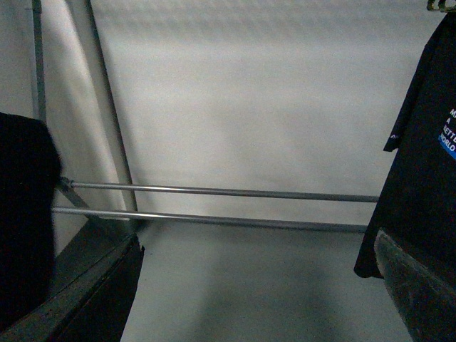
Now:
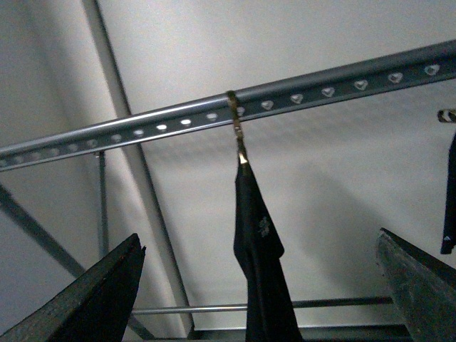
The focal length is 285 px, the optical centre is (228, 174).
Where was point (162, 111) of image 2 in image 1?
out of view
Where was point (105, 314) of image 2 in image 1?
on the gripper
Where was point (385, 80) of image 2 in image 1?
out of view
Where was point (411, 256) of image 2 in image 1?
on the gripper
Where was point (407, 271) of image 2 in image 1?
on the gripper
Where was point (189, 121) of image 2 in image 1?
out of view
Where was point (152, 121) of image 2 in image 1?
out of view
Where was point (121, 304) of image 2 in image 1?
on the gripper
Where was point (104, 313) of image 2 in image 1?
on the gripper
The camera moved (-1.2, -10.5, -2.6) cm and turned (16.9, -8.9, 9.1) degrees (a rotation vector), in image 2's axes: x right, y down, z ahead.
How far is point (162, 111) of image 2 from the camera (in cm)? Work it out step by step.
In image 1: out of view, so can't triangulate
Depth ≈ 54.5 cm
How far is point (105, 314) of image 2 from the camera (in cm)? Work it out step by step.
In image 1: it moves with the camera, so can't triangulate
Depth ≈ 7.6 cm
